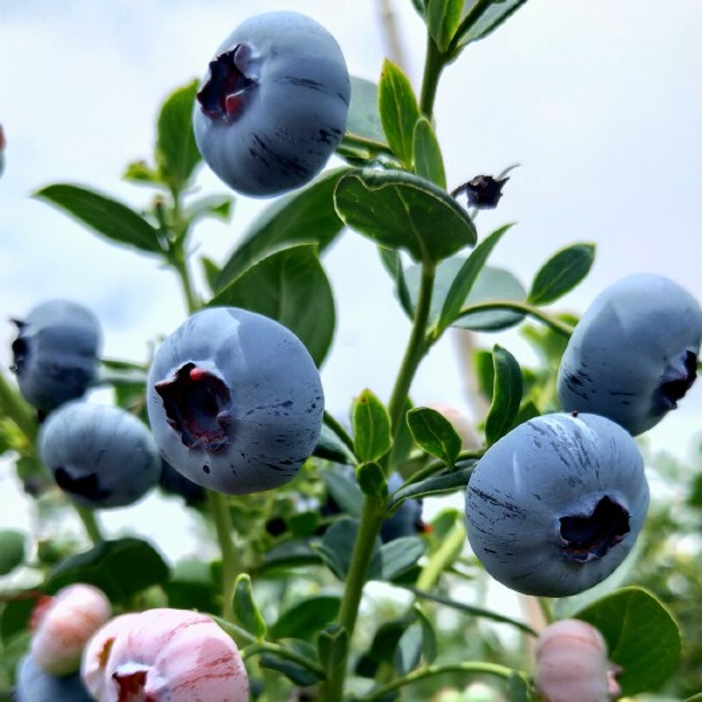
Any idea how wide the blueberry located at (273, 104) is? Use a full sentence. Edge to edge, the blueberry located at (273, 104) spans 0.7 inches.
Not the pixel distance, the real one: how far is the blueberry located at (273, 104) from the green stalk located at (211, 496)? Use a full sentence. The straight-line distance between the blueberry located at (273, 104) and the green stalk located at (211, 496) is 2.3 inches.
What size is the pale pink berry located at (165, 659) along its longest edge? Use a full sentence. The longest measurement of the pale pink berry located at (165, 659) is around 0.5 inches.
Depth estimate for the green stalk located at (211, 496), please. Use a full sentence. In this image, the depth of the green stalk located at (211, 496) is roughly 6.9 inches.
